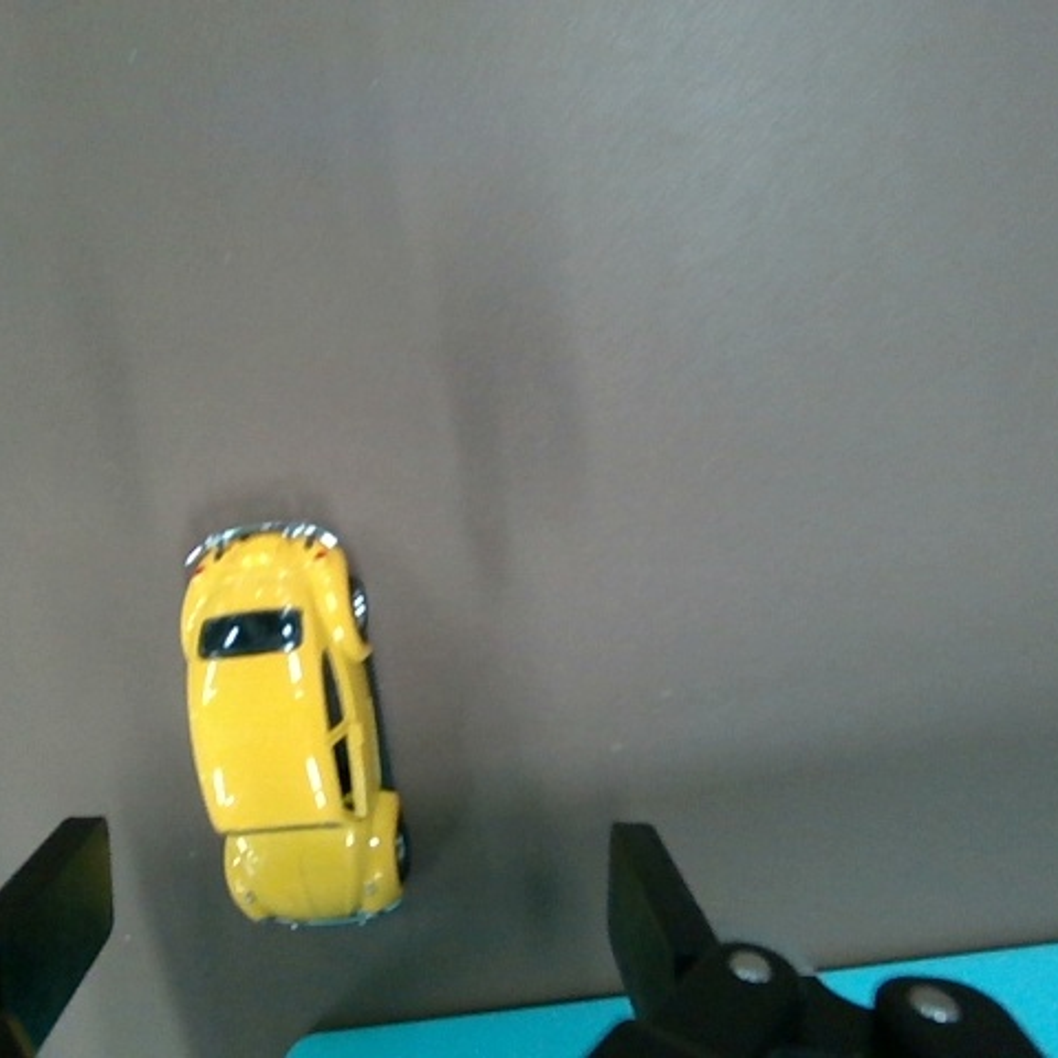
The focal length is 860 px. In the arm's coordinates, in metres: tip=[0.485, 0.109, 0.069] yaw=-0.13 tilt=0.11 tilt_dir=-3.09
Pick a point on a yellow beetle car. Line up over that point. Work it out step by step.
Yellow beetle car: at (283, 721)
Where the gripper would land: (414, 706)
Error right in the image ≈ -0.028 m
Error up in the image ≈ 0.007 m
Image right, in the arm's axes = (cos(yaw), sin(yaw)) = (cos(-0.13), sin(-0.13)) = (0.992, -0.130)
Image up, in the arm's axes = (-sin(yaw), cos(yaw)) = (0.130, 0.992)
Move = error right * image right + error up * image up = -0.028 * (0.992, -0.130) + 0.007 * (0.130, 0.992) = (-0.027, 0.011) m
New position = tip + move = (0.485, 0.109) + (-0.027, 0.011) = (0.458, 0.120) m
Length of the move = sqrt((-0.027)^2 + 0.011^2) = 0.029 m
Lined up already (within 0.02 m)? 0.029 >= 0.02, so no
